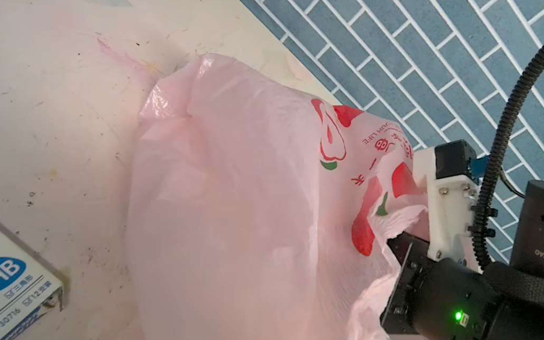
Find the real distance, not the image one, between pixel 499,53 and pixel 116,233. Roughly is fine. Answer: Around 561 mm.
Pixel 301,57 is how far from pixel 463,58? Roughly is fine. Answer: Around 275 mm.
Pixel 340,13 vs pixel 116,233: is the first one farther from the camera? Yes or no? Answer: Yes.
